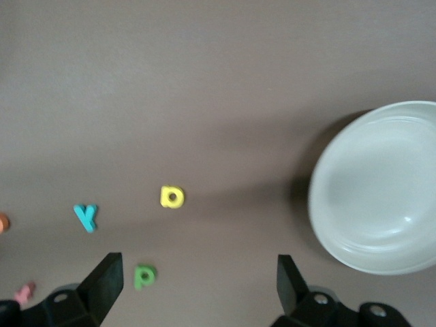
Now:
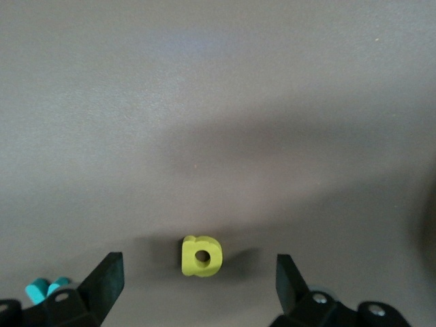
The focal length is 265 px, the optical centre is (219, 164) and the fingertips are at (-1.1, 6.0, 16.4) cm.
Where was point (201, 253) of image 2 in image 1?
[172, 194]
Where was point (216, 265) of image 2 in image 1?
[181, 201]
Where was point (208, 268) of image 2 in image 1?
[177, 203]
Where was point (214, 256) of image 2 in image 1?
[179, 196]
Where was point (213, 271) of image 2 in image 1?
[178, 205]
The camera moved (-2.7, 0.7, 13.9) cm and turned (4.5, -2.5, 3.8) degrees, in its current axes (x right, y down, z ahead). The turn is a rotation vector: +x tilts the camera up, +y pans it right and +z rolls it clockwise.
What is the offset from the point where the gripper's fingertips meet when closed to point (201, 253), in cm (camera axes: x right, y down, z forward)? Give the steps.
Match in image 1: (172, 194)
Lens distortion: small
With the camera's turn undone = (172, 194) rotated by (-4.5, 2.5, -3.8) degrees = (186, 218)
Disparity in y = 218 - 253 = -35 px
Pixels from centre = 218 - 164 = 54 px
Depth = (focal length * move down - pixels from centre * move ahead) / disparity = (265 * 0.7 - 54 * 13.9) / (-35) = (185.5 - 750.6) / (-35) = -565.1 / (-35) = 16.1 cm
Right of the camera = (x - centre x) * depth / focal length = (201 - 219) * 16.1 / 265 = -1.1 cm
Down from the camera = (y - centre y) * depth / focal length = (253 - 164) * 16.1 / 265 = 5.4 cm
From the fingertips = (right, down, depth) - fingertips = (-1.1, 5.4, 16.1) - (-1.1, 6.0, 16.4) = (0.0, -0.6, -0.3) cm
Would closing now pinch that exact spot? yes
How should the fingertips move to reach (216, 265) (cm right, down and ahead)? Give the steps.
Match in image 1: (181, 201)
Lens distortion: small
With the camera's turn undone = (181, 201) rotated by (-4.5, 2.5, -3.8) degrees = (196, 224)
Disparity in y = 224 - 265 = -41 px
Pixels from centre = 224 - 164 = 60 px
Depth = (focal length * move down - pixels from centre * move ahead) / disparity = (265 * 0.7 - 60 * 13.9) / (-41) = (185.5 - 834) / (-41) = -648.5 / (-41) = 15.8 cm
Right of the camera = (x - centre x) * depth / focal length = (216 - 219) * 15.8 / 265 = -0.2 cm
Down from the camera = (y - centre y) * depth / focal length = (265 - 164) * 15.8 / 265 = 6.0 cm
From the fingertips = (right, down, depth) - fingertips = (-0.2, 6.0, 15.8) - (-1.1, 6.0, 16.4) = (0.9, 0.0, -0.6) cm
Would closing now pinch that exact spot? yes
